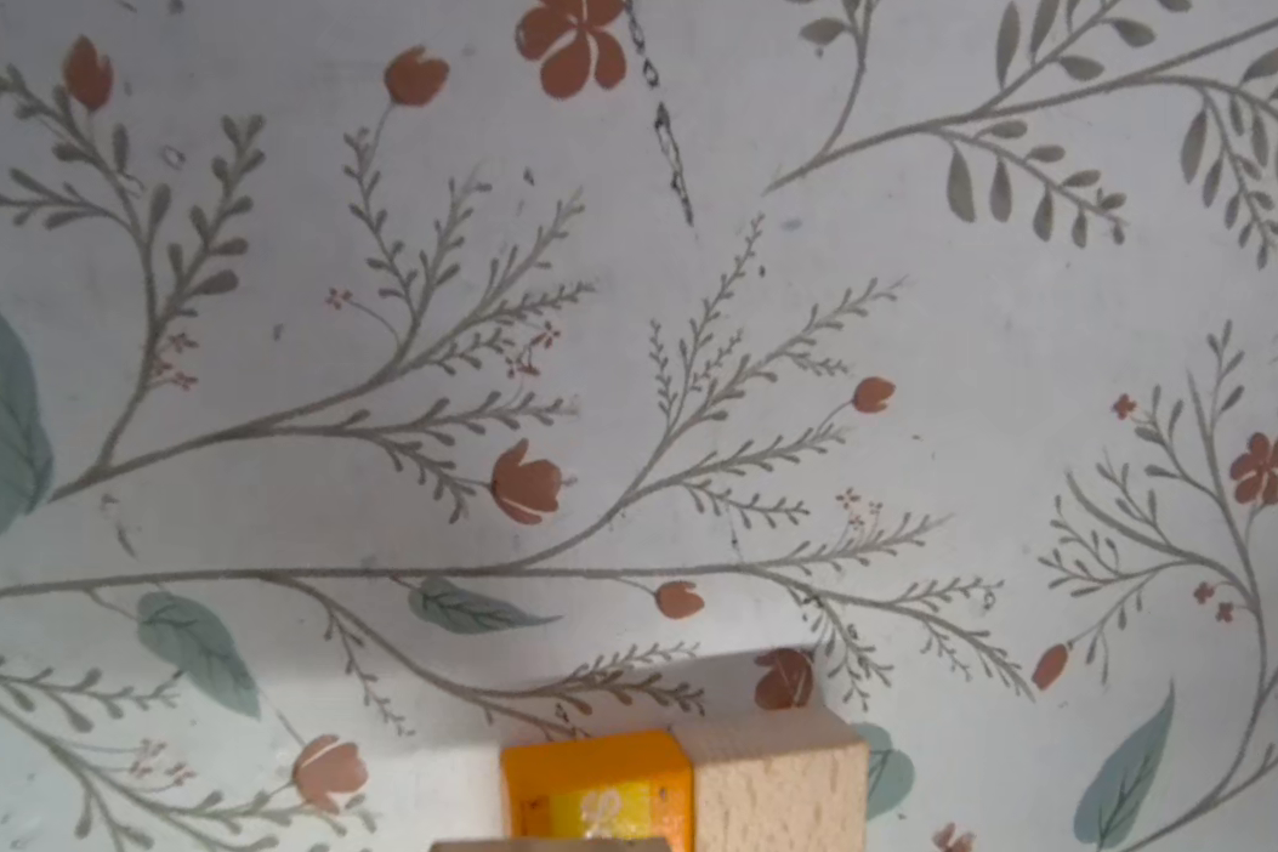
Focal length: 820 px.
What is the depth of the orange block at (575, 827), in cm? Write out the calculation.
Physical span ≈ 2.9 cm
Edge pixels: (510, 829), (693, 824)
Span in the image = √((693 − 510)² + (829 − 824)²) = 183 px
Depth = focal length × physical span ÷ span in the image = 820 × 2.9 ÷ 183 = 13.0 cm
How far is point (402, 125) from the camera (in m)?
0.114
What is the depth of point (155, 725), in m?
0.126
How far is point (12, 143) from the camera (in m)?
0.107
